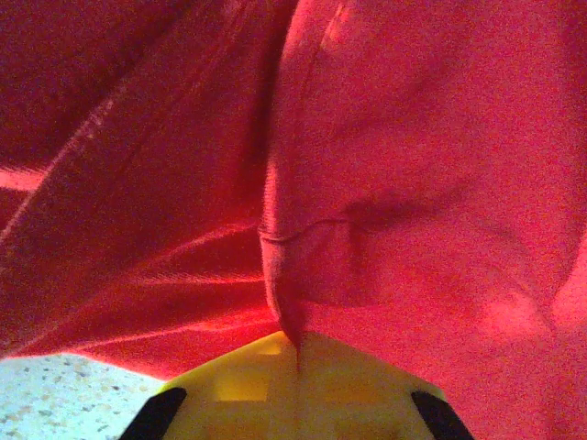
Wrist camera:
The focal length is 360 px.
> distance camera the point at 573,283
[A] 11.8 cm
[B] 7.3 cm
A
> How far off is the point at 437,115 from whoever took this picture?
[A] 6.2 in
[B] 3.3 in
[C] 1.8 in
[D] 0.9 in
B
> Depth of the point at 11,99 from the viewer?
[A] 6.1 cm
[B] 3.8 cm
A
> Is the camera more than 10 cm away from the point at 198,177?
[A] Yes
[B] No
B
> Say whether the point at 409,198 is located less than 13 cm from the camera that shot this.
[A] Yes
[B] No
A
